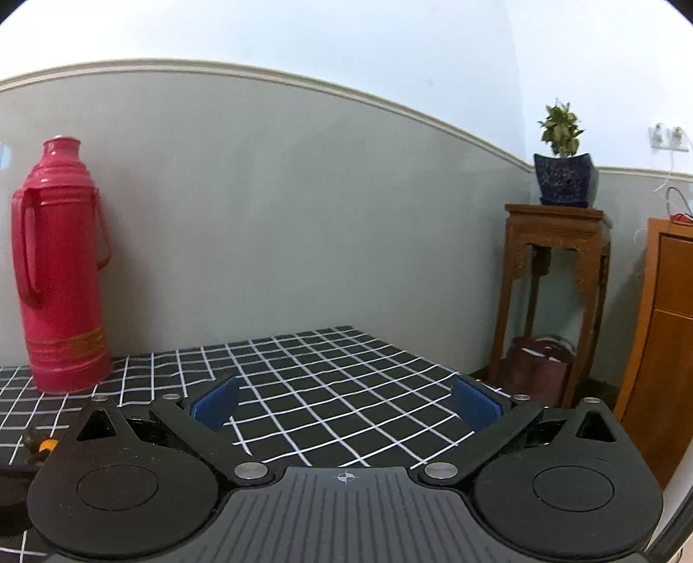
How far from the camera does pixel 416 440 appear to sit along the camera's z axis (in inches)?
12.73

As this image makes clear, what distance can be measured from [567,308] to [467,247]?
521 mm

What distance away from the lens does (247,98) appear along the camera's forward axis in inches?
21.56

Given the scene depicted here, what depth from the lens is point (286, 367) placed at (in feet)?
1.674

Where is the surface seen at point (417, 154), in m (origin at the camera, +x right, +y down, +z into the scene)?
(0.196, -0.394, 0.805)

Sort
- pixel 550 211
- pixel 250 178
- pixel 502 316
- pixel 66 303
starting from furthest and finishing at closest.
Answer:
1. pixel 502 316
2. pixel 550 211
3. pixel 250 178
4. pixel 66 303

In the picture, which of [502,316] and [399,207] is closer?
[399,207]

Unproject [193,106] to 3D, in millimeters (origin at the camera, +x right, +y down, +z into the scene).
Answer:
(-290, -371, 493)

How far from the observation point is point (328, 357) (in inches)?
22.03

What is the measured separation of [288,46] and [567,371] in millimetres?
1155

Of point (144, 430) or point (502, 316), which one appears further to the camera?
point (502, 316)

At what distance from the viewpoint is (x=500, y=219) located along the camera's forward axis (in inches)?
41.79

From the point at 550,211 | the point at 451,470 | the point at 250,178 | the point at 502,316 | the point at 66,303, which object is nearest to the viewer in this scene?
the point at 451,470

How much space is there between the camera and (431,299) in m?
0.909

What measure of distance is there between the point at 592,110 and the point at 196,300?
4.960 feet

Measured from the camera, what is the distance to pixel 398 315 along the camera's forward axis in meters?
0.846

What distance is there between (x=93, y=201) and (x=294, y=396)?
409 mm

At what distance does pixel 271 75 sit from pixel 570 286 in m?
1.208

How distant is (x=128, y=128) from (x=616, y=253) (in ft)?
4.778

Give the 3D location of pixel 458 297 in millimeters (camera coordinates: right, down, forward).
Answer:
(357, -9, 980)

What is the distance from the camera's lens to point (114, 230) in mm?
459

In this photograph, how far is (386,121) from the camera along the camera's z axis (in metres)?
0.735

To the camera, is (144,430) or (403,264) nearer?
(144,430)
